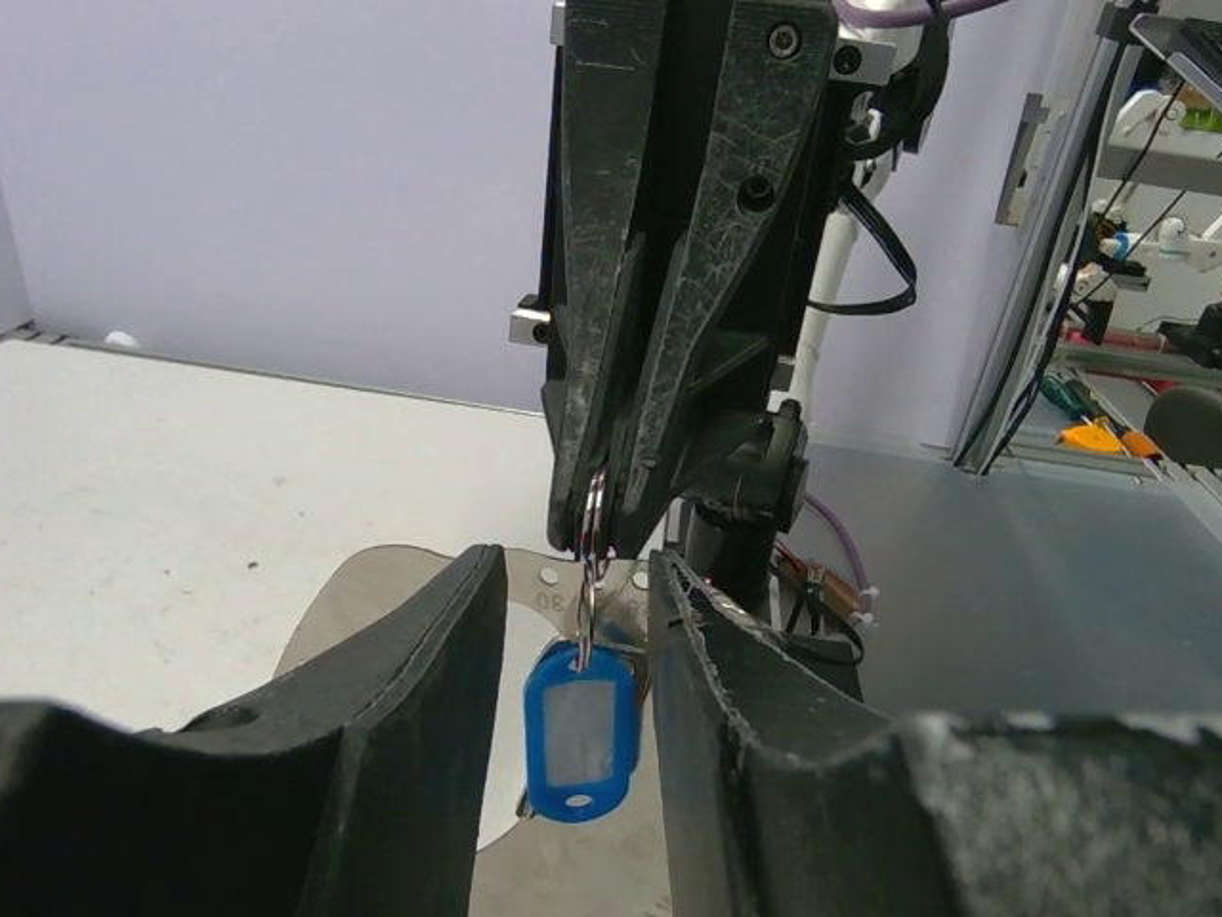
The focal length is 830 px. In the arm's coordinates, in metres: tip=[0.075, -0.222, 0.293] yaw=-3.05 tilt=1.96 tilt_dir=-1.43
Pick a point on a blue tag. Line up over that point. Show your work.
Blue tag: at (581, 711)
Spot straight below the gripper: (564, 638)
Error right in the image ≈ 0.004 m
Error up in the image ≈ -0.008 m
Image right, in the arm's axes = (cos(yaw), sin(yaw)) = (cos(-3.05), sin(-3.05)) = (-0.996, -0.091)
Image up, in the arm's axes = (-sin(yaw), cos(yaw)) = (0.091, -0.996)
Move = error right × image right + error up × image up = 0.004 × (-0.996, -0.091) + (-0.008) × (0.091, -0.996) = (-0.005, 0.008) m
New position = tip + move = (0.075, -0.222) + (-0.005, 0.008) = (0.070, -0.214) m
Length of the move = √((-0.005)² + 0.008²) = 0.009 m
Lined up before moving (within 0.02 m)? 0.009 < 0.02, so yes
